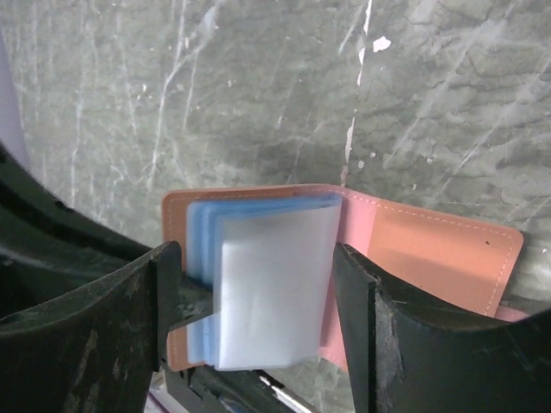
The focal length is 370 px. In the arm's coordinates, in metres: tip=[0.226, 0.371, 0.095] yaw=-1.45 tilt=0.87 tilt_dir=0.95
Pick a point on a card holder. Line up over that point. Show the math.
Card holder: at (450, 253)
Where the gripper would land: (304, 228)
Gap right in the image ~ 0.053 m
Gap up in the image ~ -0.011 m
Image right, in the arm's axes = (cos(yaw), sin(yaw)) = (cos(-1.45), sin(-1.45)) = (0.121, -0.993)
Image up, in the arm's axes = (-sin(yaw), cos(yaw)) = (0.993, 0.121)
Move = gap right * image right + gap up * image up = 0.053 * (0.121, -0.993) + (-0.011) * (0.993, 0.121) = (-0.005, -0.054) m
New position = tip + move = (0.226, 0.371) + (-0.005, -0.054) = (0.221, 0.317) m
Distance to move = sqrt((-0.005)**2 + (-0.054)**2) = 0.054 m
Lined up already (within 0.02 m)? 0.054 >= 0.02, so no
